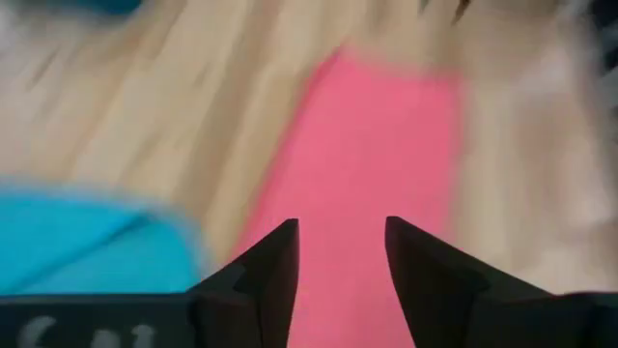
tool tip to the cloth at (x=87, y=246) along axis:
10.0 centimetres
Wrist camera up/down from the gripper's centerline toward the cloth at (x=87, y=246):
down
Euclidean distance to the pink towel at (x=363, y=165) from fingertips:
17.3 centimetres
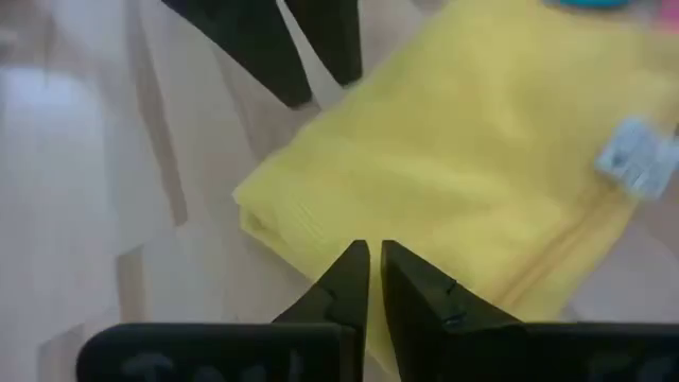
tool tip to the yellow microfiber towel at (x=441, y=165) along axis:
4.9 centimetres
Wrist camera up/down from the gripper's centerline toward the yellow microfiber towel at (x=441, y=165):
up
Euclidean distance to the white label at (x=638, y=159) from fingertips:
11.9 centimetres
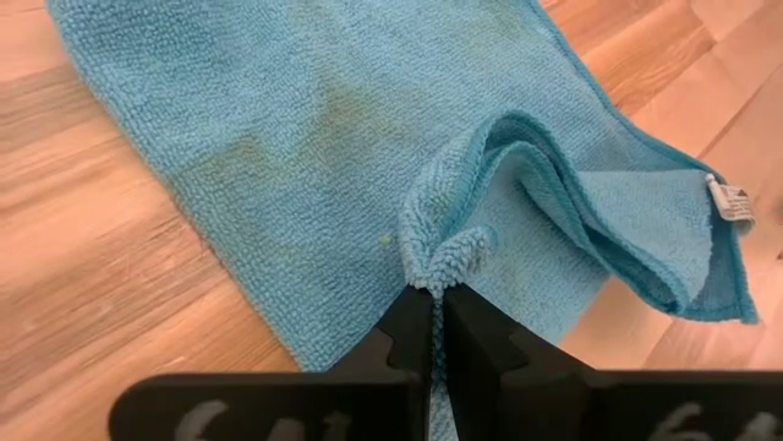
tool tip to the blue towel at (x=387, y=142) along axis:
6.3 centimetres
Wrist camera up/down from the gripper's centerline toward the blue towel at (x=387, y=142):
up
